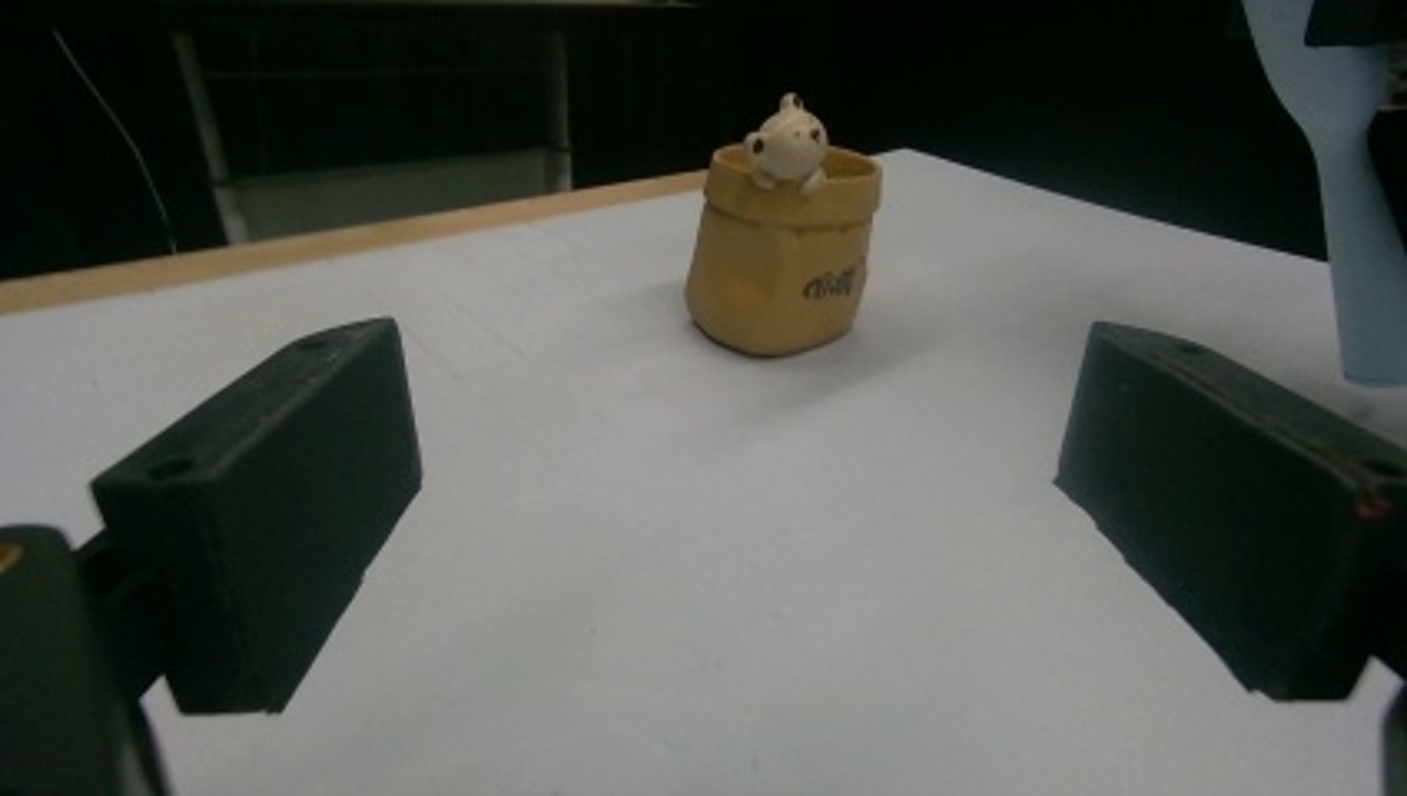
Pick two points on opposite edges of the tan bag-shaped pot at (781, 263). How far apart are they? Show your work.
Actual size ≈ 7.2 cm
Edges: (762, 357), (792, 188)
Apparent size = √((792 - 762)² + (357 - 188)²) = 172 px
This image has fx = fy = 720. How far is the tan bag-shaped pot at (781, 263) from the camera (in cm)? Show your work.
Distance = focal length × actual size / apparent size = 720 × 7.2 / 172 = 30.1 cm
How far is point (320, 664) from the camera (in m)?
0.173
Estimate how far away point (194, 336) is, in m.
0.303
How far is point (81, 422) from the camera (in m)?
0.246
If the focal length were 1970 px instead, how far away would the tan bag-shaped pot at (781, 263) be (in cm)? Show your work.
Distance = focal length × actual size / apparent size = 1970 × 7.2 / 172 = 82.5 cm
